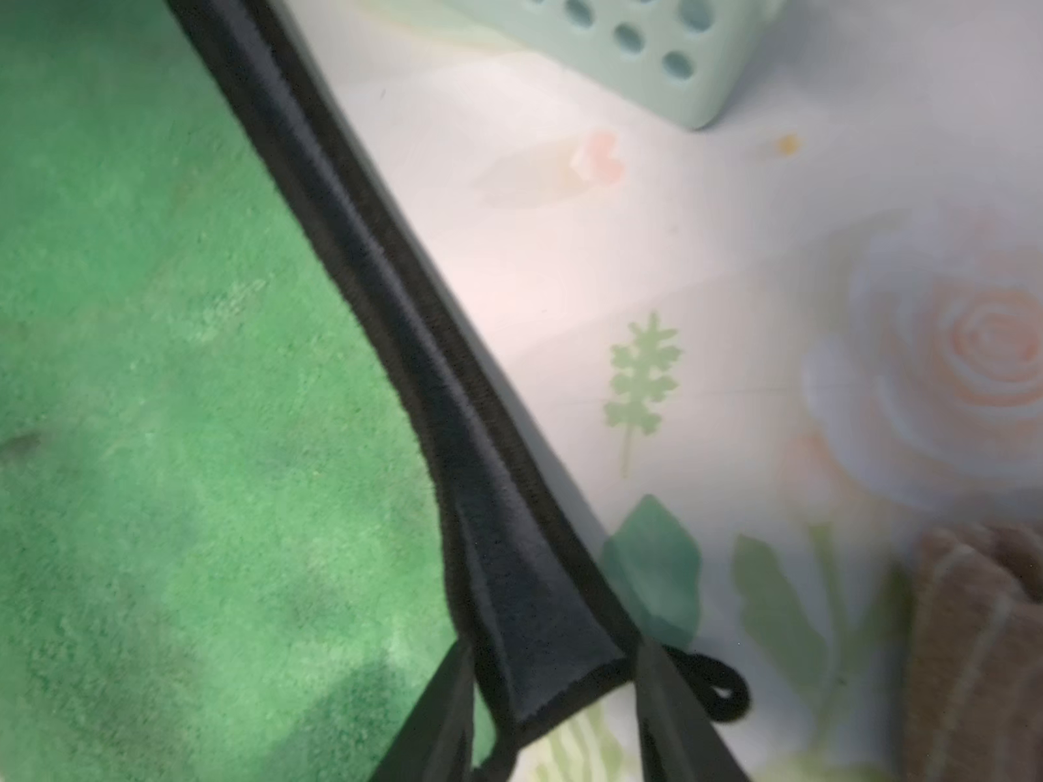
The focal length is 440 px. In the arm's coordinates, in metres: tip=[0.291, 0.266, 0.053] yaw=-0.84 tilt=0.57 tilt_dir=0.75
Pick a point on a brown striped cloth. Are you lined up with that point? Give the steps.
Brown striped cloth: pixel (1034, 672)
Where the gripper would land: (543, 596)
Error right in the picture ≈ 0.127 m
Error up in the picture ≈ -0.010 m
Picture right, in the arm's axes = (cos(yaw), sin(yaw)) = (cos(-0.84), sin(-0.84)) = (0.667, -0.745)
Picture up, in the arm's axes = (-sin(yaw), cos(yaw)) = (0.745, 0.667)
Move = error right × picture right + error up × picture up = 0.127 × (0.667, -0.745) + (-0.010) × (0.745, 0.667) = (0.077, -0.101) m
Target = tip + move = (0.291, 0.266) + (0.077, -0.101) = (0.368, 0.165) m
Distance to move = √(0.077² + (-0.101)²) = 0.127 m
Lined up (within 0.02 m)? 0.127 ≥ 0.02, so no
